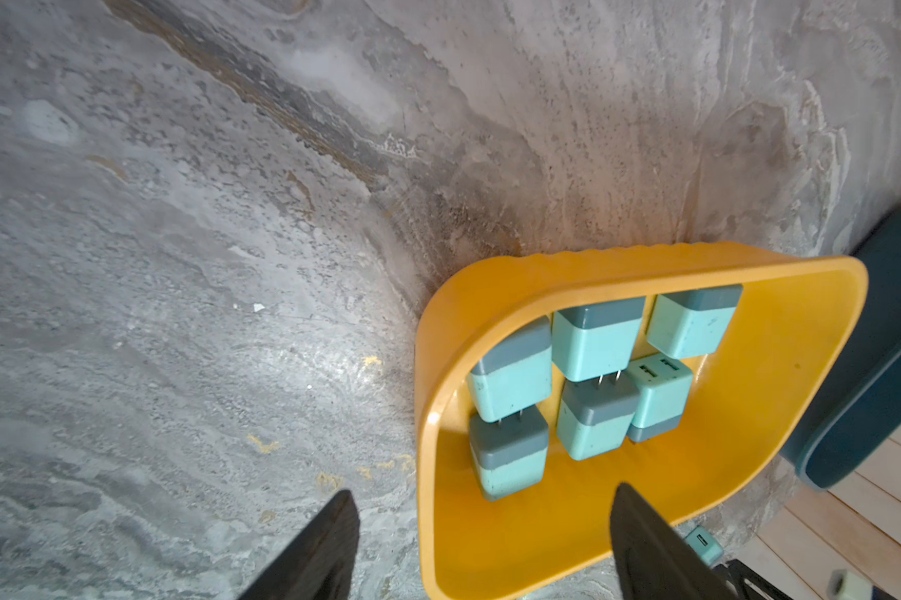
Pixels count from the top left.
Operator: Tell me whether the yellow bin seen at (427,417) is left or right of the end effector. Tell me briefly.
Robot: Left, no doubt.
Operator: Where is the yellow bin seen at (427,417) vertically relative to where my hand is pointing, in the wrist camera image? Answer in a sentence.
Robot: Nudge it 1.3 centimetres up.
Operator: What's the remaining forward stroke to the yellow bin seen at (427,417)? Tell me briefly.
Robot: About 1.6 centimetres along the axis.
